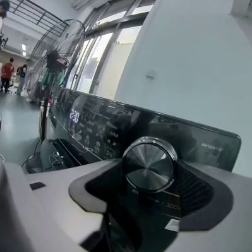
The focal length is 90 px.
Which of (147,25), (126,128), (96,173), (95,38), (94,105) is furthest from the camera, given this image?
(95,38)

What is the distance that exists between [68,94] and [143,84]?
906 mm

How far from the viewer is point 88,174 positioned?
6.9 cm

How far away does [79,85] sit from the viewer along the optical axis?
228.9 centimetres

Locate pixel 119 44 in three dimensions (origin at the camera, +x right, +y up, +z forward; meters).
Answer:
(-0.224, 1.660, 1.605)

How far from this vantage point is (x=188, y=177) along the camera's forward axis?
65 mm

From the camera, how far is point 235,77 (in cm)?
41.6

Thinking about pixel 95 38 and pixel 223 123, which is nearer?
pixel 223 123

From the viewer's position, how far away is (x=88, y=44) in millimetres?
2191

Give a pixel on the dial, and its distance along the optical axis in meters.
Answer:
(148,164), 0.094 meters

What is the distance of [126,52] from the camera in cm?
150.2

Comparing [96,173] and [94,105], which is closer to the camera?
[96,173]

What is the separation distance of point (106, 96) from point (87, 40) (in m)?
2.255

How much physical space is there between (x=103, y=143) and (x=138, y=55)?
121.0 cm

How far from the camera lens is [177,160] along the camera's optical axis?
0.284ft

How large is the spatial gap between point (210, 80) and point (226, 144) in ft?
2.956

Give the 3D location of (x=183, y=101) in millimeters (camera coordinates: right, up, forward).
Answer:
(509, 212, 731)

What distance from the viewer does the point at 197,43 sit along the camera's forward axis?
0.575m
